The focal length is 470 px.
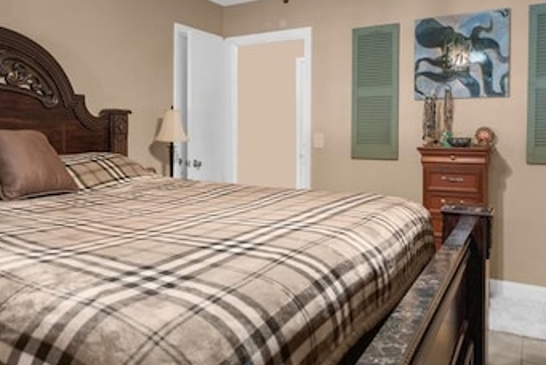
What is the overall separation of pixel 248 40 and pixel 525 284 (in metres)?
3.09

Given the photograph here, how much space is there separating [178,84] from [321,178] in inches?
62.0

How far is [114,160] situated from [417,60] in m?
2.55

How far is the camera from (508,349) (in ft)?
9.55

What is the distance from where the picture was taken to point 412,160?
4081mm

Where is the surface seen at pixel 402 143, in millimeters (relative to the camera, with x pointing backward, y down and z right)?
(-4095, -342, 1051)

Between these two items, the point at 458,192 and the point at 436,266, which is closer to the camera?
the point at 436,266

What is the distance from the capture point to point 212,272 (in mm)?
1067

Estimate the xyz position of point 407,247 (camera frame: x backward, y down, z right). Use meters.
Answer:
(-1.82, 0.23, 0.47)

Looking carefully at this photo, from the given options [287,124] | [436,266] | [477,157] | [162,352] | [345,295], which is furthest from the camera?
[287,124]

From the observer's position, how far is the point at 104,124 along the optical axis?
3293mm

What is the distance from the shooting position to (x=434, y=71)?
3897mm

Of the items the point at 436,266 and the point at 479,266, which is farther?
the point at 479,266

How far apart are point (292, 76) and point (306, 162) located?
2.04 metres

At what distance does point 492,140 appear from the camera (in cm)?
373

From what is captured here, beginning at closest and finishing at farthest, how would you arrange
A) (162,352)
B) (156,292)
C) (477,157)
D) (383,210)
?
(162,352)
(156,292)
(383,210)
(477,157)

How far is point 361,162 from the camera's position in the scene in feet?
14.1

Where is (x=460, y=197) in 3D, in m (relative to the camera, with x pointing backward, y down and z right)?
(-3.59, 0.09, 1.30)

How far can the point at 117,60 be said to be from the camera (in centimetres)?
351

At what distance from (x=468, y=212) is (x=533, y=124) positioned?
6.07 feet

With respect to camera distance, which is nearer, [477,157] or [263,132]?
[477,157]

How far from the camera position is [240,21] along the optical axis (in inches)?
184

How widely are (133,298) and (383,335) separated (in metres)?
0.50
